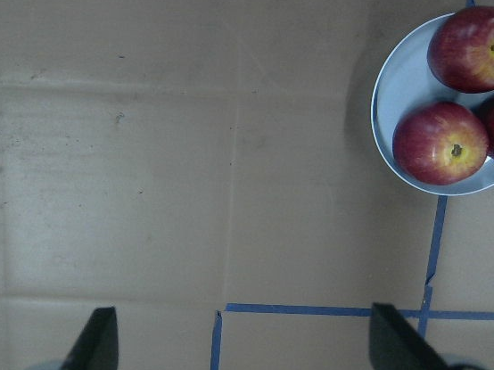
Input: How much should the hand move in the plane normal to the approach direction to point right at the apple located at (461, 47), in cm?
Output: right 20.6 centimetres, up 14.3 centimetres
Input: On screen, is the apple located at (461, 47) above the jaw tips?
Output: yes
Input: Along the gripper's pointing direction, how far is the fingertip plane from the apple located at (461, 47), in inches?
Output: 8.3 inches
